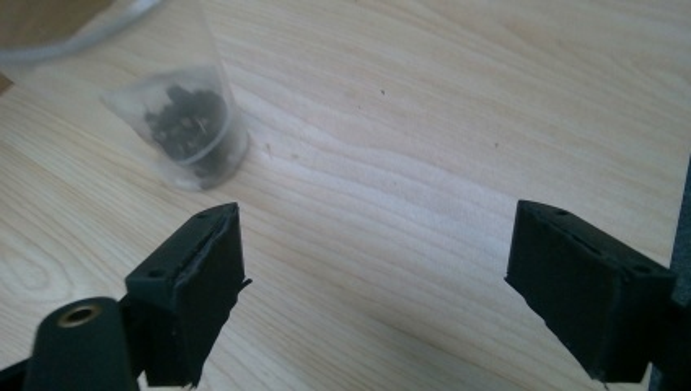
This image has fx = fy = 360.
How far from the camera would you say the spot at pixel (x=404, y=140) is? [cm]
About 17.9 cm.
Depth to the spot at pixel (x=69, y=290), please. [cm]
It's about 15.6 cm away.
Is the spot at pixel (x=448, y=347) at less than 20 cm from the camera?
Yes
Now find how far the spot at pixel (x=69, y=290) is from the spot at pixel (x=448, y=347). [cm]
Estimated: 16.6 cm.
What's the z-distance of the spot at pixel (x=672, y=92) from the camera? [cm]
The camera is 18.2 cm from the spot at pixel (x=672, y=92).
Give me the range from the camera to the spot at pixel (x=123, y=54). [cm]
Roughly 21.4 cm.
